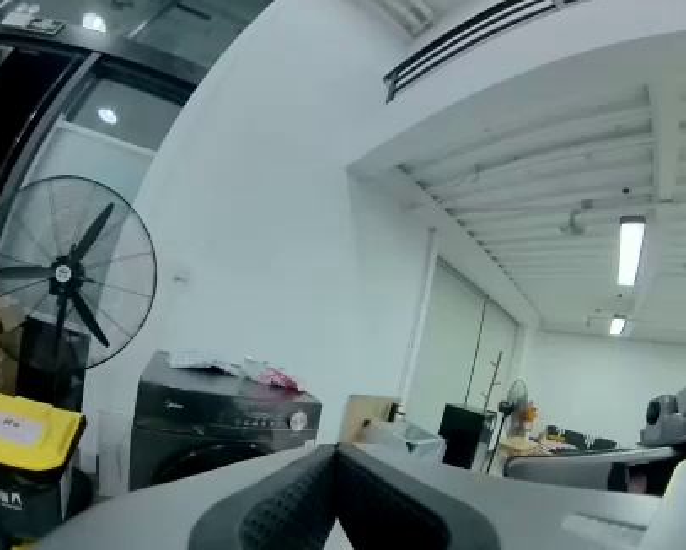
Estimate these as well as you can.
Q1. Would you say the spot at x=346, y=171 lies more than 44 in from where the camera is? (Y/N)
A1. Y

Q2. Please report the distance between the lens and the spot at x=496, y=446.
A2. about 2.737 m

